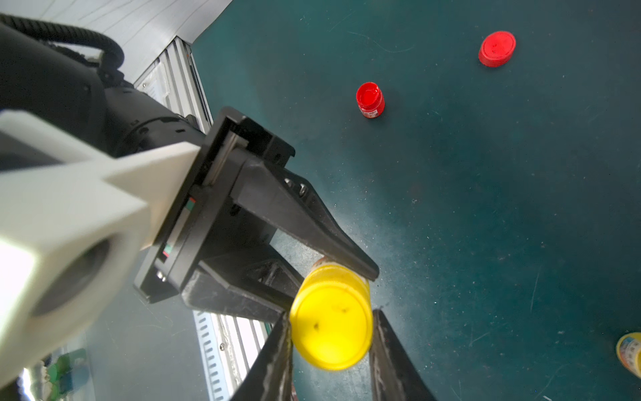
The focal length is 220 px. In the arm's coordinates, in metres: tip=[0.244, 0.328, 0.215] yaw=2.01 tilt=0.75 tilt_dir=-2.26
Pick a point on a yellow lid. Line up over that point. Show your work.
Yellow lid: at (331, 330)
Where the gripper would land: (327, 324)
Gap right in the picture ≈ 0.005 m
Gap up in the picture ≈ 0.002 m
Picture right, in the arm's axes = (cos(yaw), sin(yaw)) = (cos(2.01), sin(2.01)) = (-0.425, 0.905)
Picture up, in the arm's axes = (-sin(yaw), cos(yaw)) = (-0.905, -0.425)
Move = gap right * picture right + gap up * picture up = 0.005 * (-0.425, 0.905) + 0.002 * (-0.905, -0.425) = (-0.004, 0.004) m
Goal = tip + move = (0.244, 0.328) + (-0.004, 0.004) = (0.240, 0.332) m
Distance to move = sqrt((-0.004)^2 + 0.004^2) = 0.006 m
Already lined up (within 0.02 m)? 0.006 < 0.02, so yes
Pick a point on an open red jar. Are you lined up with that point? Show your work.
Open red jar: at (370, 100)
Where the gripper would land: (327, 324)
Gap right in the picture ≈ -0.008 m (as if seen from straight overhead; perspective puts the point's pixel right of the landing spot)
Gap up in the picture ≈ 0.204 m
Picture right, in the arm's axes = (cos(yaw), sin(yaw)) = (cos(2.01), sin(2.01)) = (-0.425, 0.905)
Picture up, in the arm's axes = (-sin(yaw), cos(yaw)) = (-0.905, -0.425)
Move = gap right * picture right + gap up * picture up = -0.008 * (-0.425, 0.905) + 0.204 * (-0.905, -0.425) = (-0.181, -0.094) m
Goal = tip + move = (0.244, 0.328) + (-0.181, -0.094) = (0.063, 0.234) m
Distance to move = sqrt((-0.181)^2 + (-0.094)^2) = 0.204 m
Lined up (within 0.02 m)? 0.204 >= 0.02, so no
